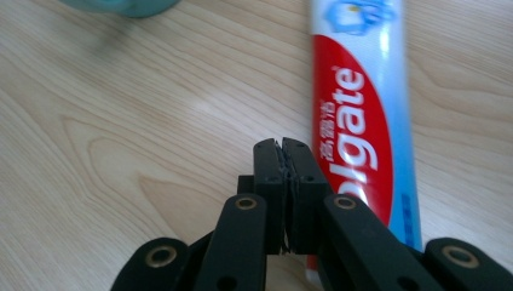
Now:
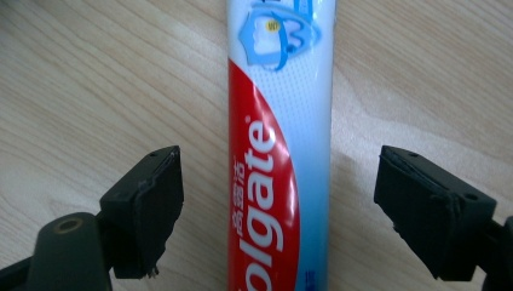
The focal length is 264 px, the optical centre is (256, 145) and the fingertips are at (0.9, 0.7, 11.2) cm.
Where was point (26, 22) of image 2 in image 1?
[136, 43]
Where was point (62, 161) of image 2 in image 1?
[154, 143]
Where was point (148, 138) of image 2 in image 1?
[233, 119]
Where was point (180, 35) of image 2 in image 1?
[261, 41]
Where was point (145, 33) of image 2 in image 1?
[231, 41]
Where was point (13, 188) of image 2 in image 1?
[109, 169]
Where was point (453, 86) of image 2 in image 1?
out of view
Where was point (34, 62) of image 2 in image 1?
[139, 69]
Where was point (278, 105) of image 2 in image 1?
[364, 57]
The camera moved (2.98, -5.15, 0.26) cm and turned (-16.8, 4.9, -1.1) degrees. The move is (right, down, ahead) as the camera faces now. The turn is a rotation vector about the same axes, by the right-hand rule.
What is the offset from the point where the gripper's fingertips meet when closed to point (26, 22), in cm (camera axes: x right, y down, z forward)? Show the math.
Same point in image 1: (136, 43)
Lens distortion: small
Corrected for the turn = (136, 43) rotated by (16.8, -4.9, 1.1) degrees = (84, -73)
Parallax in y = -73 - 22 = -95 px
Pixels from centre = -73 - 145 = -218 px
Depth = (focal length × move down - pixels from centre × move ahead) / parallax = (264 × (-5.15) - (-218) × 0.26) / (-95) = (-1359.6 - (-56.68)) / (-95) = -1302.92 / (-95) = 13.7 cm
Right of the camera = (x - centre x) × depth / focal length = (26 - 256) × 13.7 / 264 = -11.9 cm
Down from the camera = (y - centre y) × depth / focal length = (22 - 145) × 13.7 / 264 = -6.4 cm
From the fingertips = (right, down, depth) - fingertips = (-11.9, -6.4, 13.7) - (0.9, 0.7, 11.2) = (-12.8, -7.1, 2.5) cm
If I closed now, would that point be between the fingertips? no
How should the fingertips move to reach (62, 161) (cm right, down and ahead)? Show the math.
Same point in image 1: (154, 143)
Lens distortion: small
Corrected for the turn = (154, 143) rotated by (16.8, -4.9, 1.1) degrees = (122, 59)
Parallax in y = 59 - 161 = -102 px
Pixels from centre = 59 - 145 = -86 px
Depth = (focal length × move down - pixels from centre × move ahead) / parallax = (264 × (-5.15) - (-86) × 0.26) / (-102) = (-1359.6 - (-22.36)) / (-102) = -1337.24 / (-102) = 13.1 cm
Right of the camera = (x - centre x) × depth / focal length = (62 - 256) × 13.1 / 264 = -9.6 cm
Down from the camera = (y - centre y) × depth / focal length = (161 - 145) × 13.1 / 264 = 0.8 cm
From the fingertips = (right, down, depth) - fingertips = (-9.6, 0.8, 13.1) - (0.9, 0.7, 11.2) = (-10.5, 0.1, 1.9) cm
If I closed now, would that point be between the fingertips? no
